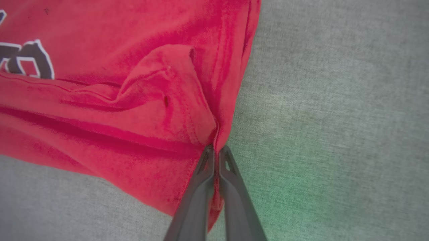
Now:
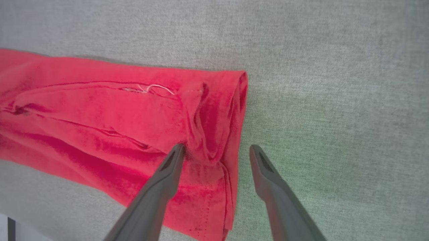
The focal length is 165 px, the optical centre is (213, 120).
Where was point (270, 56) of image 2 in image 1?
[287, 64]
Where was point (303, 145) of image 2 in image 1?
[316, 174]
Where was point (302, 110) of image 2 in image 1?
[318, 132]
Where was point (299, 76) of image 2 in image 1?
[318, 92]
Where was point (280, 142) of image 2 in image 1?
[289, 168]
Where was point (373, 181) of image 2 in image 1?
[388, 220]
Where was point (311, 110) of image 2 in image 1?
[329, 134]
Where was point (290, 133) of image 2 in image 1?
[302, 159]
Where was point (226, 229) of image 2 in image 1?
moved
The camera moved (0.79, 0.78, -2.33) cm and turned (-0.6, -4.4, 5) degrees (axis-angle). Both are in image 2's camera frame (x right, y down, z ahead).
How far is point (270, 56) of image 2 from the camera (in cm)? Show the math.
In image 1: (287, 64)
Lens distortion: small
Without the rotation = (287, 64) rotated by (0.6, 4.4, -5) degrees = (298, 53)
Disparity in x = 298 - 270 = 28 px
Pixels from centre = 298 - 213 = 85 px
Depth = (focal length · move right - pixels from centre · move ahead) / disparity = (165 · 0.79 - 85 · (-2.33)) / 28 = (130.35 - (-198.05)) / 28 = 328.4 / 28 = 11.7 cm
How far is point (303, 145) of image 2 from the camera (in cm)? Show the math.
In image 1: (316, 174)
Lens distortion: small
Without the rotation = (316, 174) rotated by (0.6, 4.4, -5) degrees = (339, 165)
Disparity in x = 339 - 303 = 36 px
Pixels from centre = 339 - 213 = 126 px
Depth = (focal length · move right - pixels from centre · move ahead) / disparity = (165 · 0.79 - 126 · (-2.33)) / 36 = (130.35 - (-293.58)) / 36 = 423.93 / 36 = 11.8 cm
